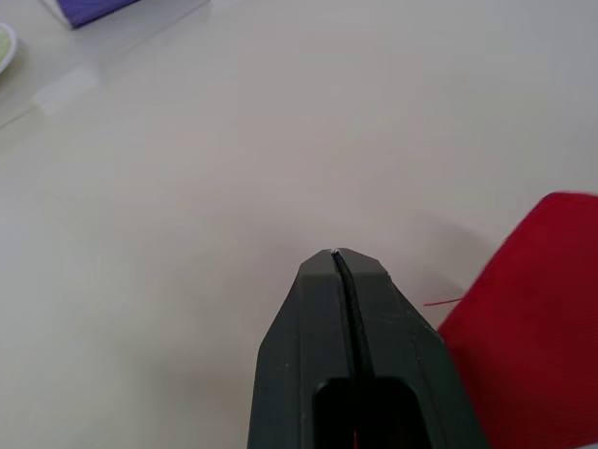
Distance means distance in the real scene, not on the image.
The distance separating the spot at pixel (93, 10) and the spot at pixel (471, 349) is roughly 14.1 in.
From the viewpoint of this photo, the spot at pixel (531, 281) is 3.4 in away.
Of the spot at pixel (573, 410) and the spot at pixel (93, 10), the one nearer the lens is the spot at pixel (573, 410).
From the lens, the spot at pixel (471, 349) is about 3.1 in away.
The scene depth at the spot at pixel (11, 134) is 8.8 in.
